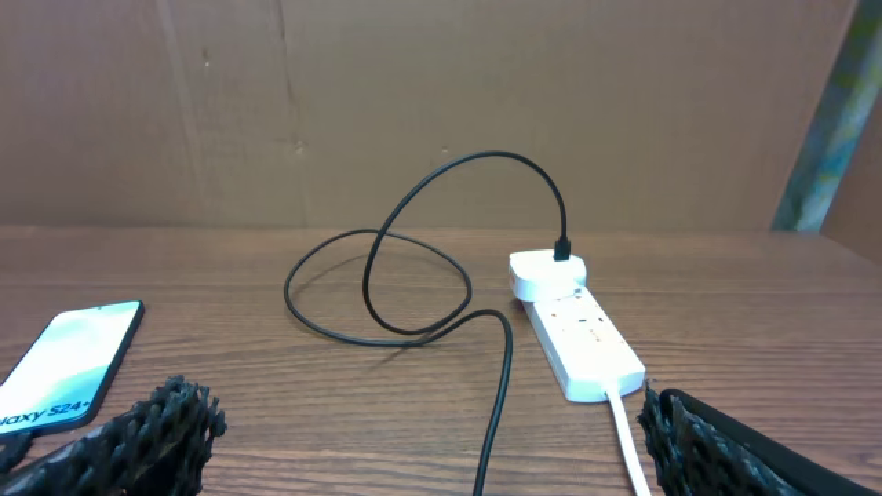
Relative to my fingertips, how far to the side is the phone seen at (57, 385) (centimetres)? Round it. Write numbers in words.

left: twenty-nine centimetres

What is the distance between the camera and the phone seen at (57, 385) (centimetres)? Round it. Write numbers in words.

thirty-four centimetres

